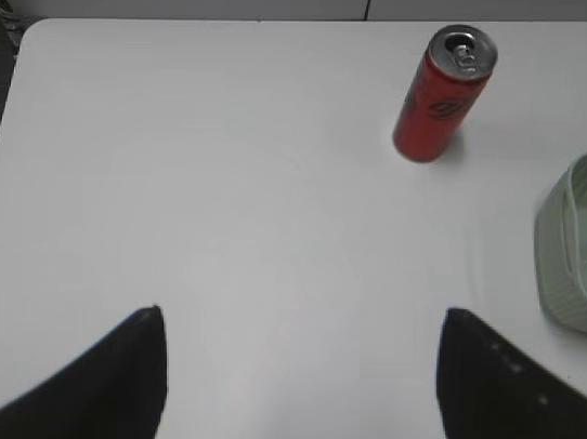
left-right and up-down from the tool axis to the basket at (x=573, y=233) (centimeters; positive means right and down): (21, 9)
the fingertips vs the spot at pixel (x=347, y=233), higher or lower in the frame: lower
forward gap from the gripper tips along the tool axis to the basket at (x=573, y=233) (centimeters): 28
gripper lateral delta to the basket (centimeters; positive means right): 21
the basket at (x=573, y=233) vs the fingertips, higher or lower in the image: higher
